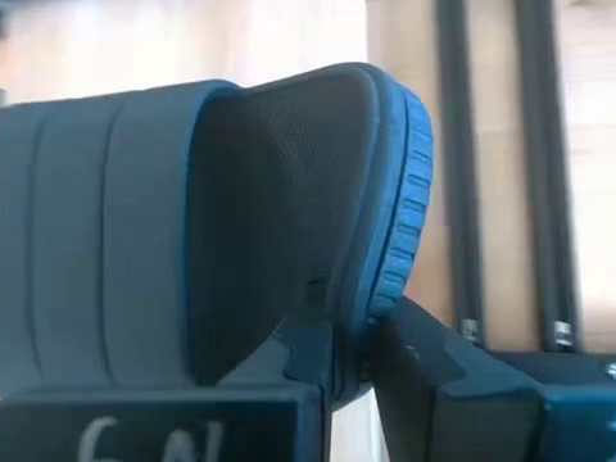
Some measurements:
dist the surface at (476,320) to the surface at (394,431) in millimetres? Digits only.
230
Quick one: depth of the surface at (433,293) in millimetres? Digits only.
296
In this picture, how far from the camera is the surface at (476,320) in millimetres? Digits only.
280
I need to know: is the surface at (521,37) over 100 mm from the camera? Return a boolean.
True
Who's farther from the camera here, the surface at (422,272) or the surface at (406,443)?
surface at (422,272)
Find the depth of the surface at (394,431). I need it in millimetres. Digits only.
74
